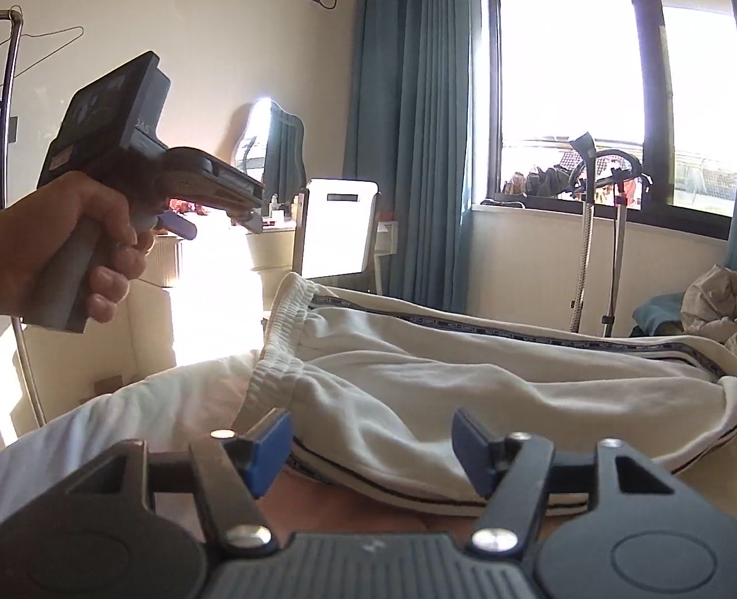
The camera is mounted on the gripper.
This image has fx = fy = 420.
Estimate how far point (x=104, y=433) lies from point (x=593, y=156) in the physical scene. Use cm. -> 148.9 cm
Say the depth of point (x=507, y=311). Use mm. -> 1846 mm
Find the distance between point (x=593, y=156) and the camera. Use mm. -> 1221 mm
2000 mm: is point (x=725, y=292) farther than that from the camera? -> No
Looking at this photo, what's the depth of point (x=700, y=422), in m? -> 0.303 m
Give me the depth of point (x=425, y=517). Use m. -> 0.306 m
